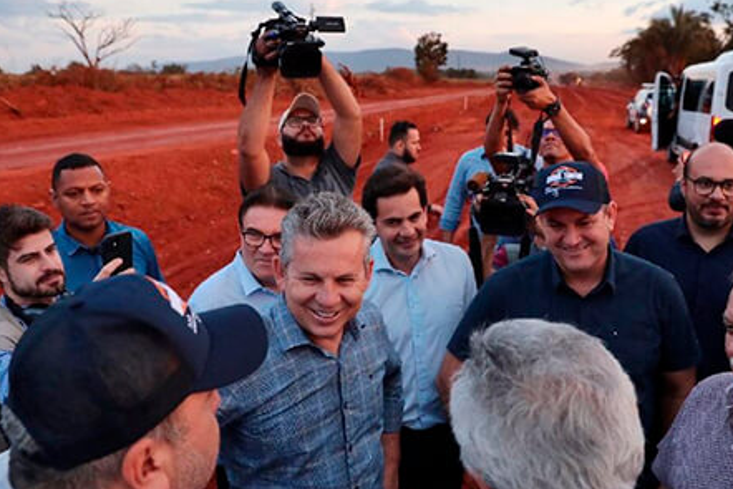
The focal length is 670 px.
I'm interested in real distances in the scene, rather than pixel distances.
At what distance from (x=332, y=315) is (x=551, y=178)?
3.53ft

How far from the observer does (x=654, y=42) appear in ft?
168

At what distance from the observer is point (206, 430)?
4.56 ft

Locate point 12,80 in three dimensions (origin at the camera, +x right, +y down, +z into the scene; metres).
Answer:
(-15.34, -7.15, 29.51)

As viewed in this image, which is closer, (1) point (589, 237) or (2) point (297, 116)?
(1) point (589, 237)

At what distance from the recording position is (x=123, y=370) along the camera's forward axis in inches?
47.5

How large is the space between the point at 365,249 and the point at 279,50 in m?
1.33

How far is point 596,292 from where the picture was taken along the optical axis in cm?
258

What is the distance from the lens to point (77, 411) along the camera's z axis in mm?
1171

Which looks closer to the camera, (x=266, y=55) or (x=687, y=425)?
(x=687, y=425)

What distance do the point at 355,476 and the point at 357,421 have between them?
6.9 inches

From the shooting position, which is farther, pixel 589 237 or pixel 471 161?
pixel 471 161

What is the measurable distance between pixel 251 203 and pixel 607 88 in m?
59.6

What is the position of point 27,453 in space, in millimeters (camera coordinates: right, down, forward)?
(-591, 364, 1216)

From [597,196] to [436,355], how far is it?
1.01 metres

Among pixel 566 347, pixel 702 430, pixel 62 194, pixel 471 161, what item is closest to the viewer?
pixel 566 347

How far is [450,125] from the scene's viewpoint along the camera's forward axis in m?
26.5

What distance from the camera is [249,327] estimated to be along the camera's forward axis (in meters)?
1.61

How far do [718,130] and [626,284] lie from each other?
4488 mm

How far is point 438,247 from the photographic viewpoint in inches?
126

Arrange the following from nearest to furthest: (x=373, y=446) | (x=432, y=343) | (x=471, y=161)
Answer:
(x=373, y=446) < (x=432, y=343) < (x=471, y=161)

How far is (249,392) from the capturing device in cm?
217

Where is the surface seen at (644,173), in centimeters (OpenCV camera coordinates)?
(640, -164, 1501)
